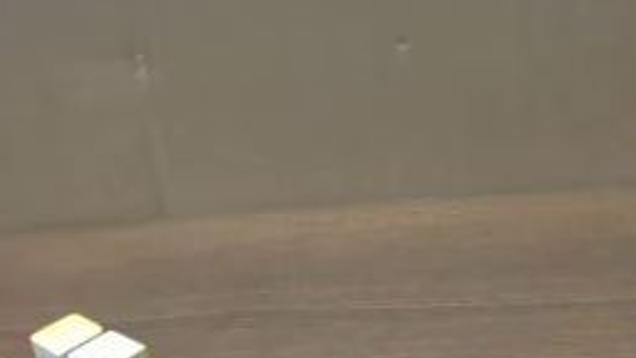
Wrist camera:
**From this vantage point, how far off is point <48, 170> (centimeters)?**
64.1 centimeters

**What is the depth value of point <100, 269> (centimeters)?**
57.1 centimeters

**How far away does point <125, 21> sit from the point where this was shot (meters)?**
0.597 meters

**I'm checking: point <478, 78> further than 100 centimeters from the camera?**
no

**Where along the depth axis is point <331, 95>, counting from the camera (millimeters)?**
606 millimeters

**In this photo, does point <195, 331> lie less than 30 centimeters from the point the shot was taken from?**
no

